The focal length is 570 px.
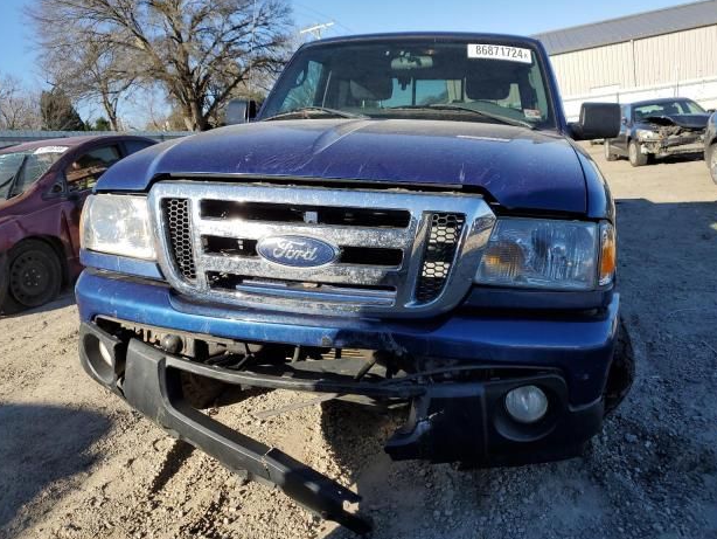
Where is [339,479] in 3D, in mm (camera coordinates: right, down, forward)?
(-85, 928, 2527)

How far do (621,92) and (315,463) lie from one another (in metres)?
35.9

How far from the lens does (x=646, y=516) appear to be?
7.24 feet

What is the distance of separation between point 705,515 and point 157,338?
2220mm

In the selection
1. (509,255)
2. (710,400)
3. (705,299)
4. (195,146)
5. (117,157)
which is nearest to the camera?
(509,255)

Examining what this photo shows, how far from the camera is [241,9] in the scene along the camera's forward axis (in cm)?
3209

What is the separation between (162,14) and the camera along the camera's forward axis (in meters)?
31.3

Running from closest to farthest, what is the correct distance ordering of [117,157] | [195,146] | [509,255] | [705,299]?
[509,255] < [195,146] < [705,299] < [117,157]

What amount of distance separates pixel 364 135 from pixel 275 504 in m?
1.57

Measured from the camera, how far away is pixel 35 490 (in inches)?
103

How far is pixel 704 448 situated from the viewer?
260 centimetres

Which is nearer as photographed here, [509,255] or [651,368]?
[509,255]

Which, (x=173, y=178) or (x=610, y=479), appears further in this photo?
(x=610, y=479)

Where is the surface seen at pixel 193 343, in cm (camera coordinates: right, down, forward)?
(-59, 26, 205)

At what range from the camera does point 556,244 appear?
180 cm

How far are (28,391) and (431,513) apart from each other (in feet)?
9.21

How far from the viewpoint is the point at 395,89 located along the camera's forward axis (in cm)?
328

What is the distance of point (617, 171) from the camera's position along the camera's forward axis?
14255 millimetres

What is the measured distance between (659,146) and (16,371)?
13.9 meters

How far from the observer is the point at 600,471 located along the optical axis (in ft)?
8.14

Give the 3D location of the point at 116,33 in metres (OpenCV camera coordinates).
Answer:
(-13.32, -12.97, 31.35)

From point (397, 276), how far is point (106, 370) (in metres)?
1.32

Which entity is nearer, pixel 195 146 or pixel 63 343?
pixel 195 146
